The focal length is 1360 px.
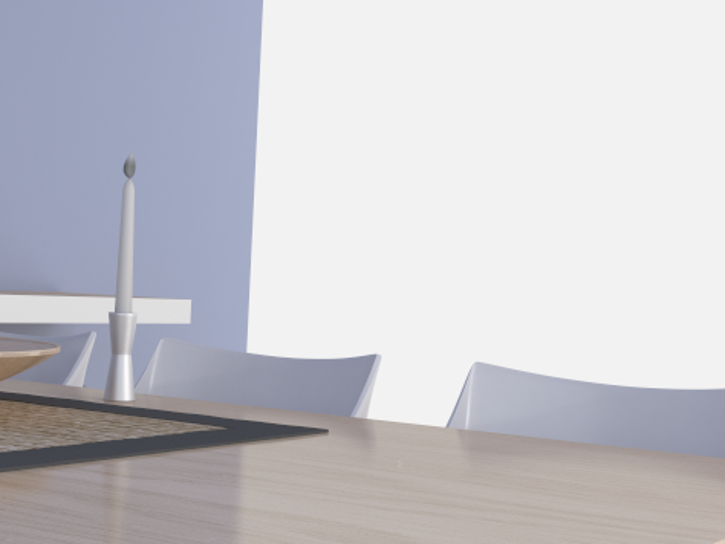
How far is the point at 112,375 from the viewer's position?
6.15ft

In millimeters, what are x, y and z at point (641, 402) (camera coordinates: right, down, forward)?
(390, 184, 1915)

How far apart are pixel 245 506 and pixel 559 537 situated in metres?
0.24

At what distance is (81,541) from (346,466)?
0.47m

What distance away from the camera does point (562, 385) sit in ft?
6.45

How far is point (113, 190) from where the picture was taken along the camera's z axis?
3.87 meters

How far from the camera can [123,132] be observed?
3901mm

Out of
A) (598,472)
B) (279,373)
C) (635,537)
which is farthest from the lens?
(279,373)

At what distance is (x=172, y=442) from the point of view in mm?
1404

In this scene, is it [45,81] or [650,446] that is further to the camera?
[45,81]

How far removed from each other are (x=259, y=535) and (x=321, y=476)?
31 centimetres

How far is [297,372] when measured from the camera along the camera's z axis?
222 centimetres

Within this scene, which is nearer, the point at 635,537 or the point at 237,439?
the point at 635,537

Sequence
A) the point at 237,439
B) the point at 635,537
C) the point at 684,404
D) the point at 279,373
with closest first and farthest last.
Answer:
the point at 635,537 < the point at 237,439 < the point at 684,404 < the point at 279,373

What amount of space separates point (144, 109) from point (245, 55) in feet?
1.76

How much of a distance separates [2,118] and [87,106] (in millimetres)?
328

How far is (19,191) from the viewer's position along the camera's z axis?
3558mm

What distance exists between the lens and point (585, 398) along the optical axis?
1.95 metres

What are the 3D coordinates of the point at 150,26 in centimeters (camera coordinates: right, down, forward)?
(-62, -72, 399)

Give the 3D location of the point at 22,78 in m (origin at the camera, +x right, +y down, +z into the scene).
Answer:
(-0.90, -0.51, 3.56)

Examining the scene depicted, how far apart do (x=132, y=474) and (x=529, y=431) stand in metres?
0.89

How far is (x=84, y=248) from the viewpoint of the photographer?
378 centimetres

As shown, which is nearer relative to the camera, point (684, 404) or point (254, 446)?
point (254, 446)
